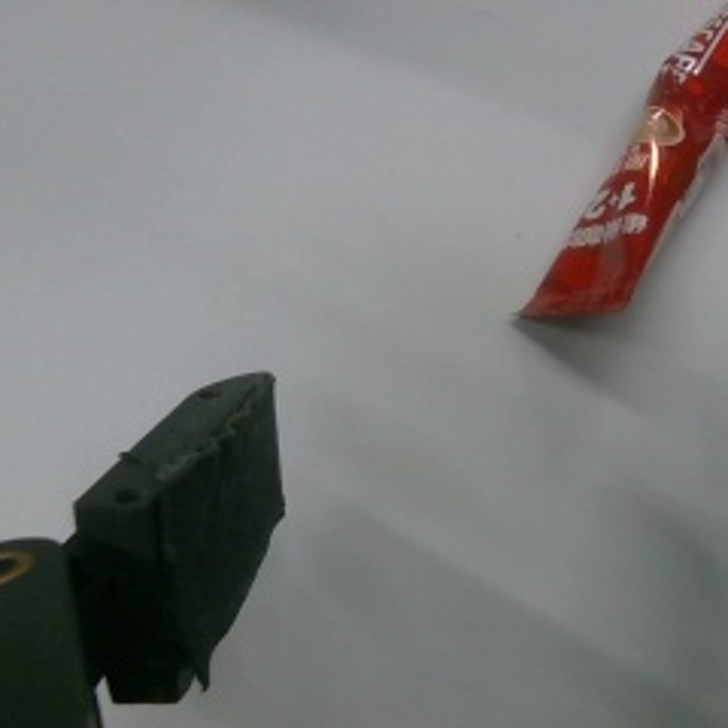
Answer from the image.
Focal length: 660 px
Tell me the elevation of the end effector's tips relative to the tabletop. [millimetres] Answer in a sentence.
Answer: I'd estimate 17 mm.
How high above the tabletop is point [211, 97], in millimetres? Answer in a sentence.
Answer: Its height is 0 mm.
